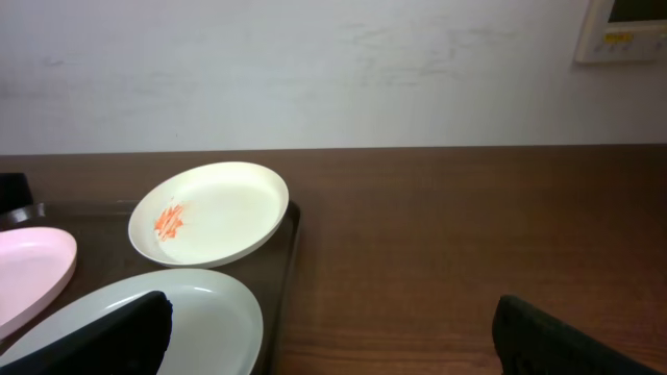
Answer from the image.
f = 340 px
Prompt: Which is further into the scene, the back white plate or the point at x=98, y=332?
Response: In this photo, of the back white plate and the point at x=98, y=332, the more distant one is the back white plate.

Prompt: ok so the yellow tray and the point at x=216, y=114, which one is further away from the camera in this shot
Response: I can't find the yellow tray in this picture.

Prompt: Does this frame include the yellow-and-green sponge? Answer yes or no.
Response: No.

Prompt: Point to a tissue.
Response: I'd need a view that shows the tissue, and this one doesn't.

